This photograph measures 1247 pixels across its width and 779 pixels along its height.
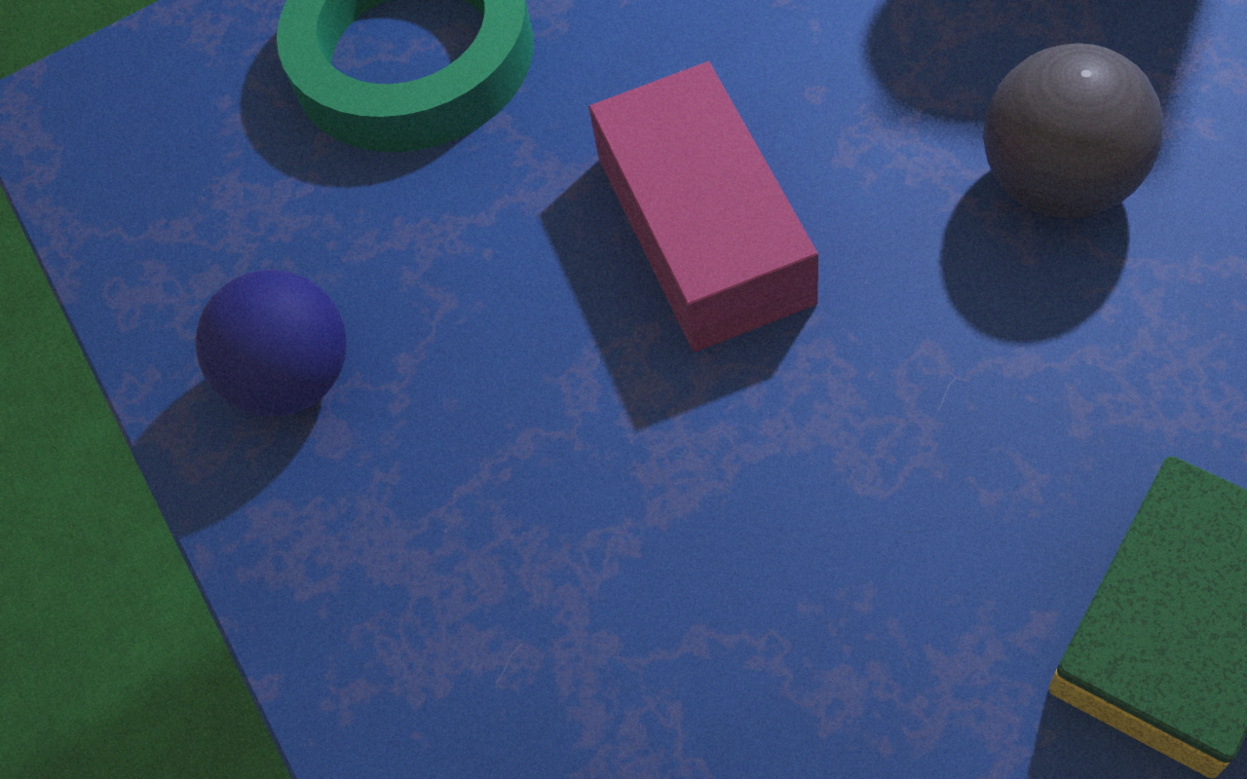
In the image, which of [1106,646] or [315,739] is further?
[315,739]

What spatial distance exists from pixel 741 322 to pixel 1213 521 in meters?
0.185

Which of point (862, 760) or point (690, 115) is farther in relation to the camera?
point (690, 115)

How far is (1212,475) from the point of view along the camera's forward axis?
504 millimetres

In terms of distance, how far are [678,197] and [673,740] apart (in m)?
0.207

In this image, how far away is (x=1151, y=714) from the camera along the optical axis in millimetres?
467

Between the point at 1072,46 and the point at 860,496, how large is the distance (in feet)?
0.620

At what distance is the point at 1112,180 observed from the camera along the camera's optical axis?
21.57 inches

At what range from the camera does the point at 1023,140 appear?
550 millimetres

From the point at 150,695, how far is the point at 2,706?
0.138 meters

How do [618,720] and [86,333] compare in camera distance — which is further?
[86,333]

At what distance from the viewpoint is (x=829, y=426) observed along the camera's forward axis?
0.557 m

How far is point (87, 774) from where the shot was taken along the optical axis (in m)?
1.288

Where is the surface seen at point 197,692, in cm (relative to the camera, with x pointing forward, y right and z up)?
(131.5, -38.1, -27.1)

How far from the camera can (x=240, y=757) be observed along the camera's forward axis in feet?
4.204

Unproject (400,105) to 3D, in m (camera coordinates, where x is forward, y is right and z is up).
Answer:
(0.627, -0.095, 0.121)

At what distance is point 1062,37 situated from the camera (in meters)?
0.637
